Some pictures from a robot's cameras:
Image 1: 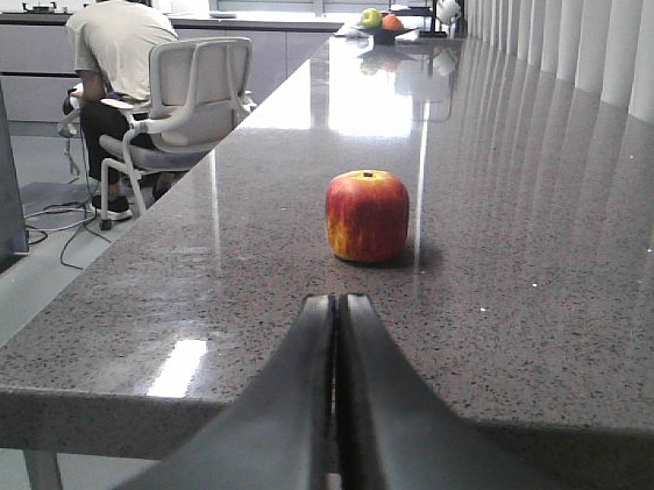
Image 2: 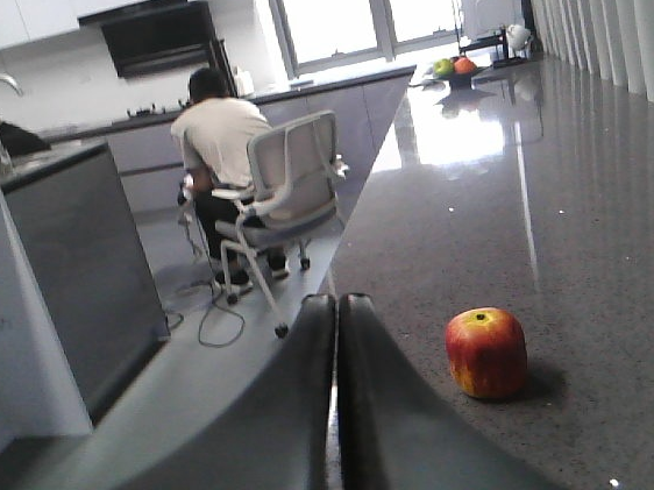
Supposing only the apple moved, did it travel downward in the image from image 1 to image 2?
Yes

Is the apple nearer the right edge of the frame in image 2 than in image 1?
Yes

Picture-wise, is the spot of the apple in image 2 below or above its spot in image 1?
Below

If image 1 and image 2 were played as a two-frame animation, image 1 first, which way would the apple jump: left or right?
Right

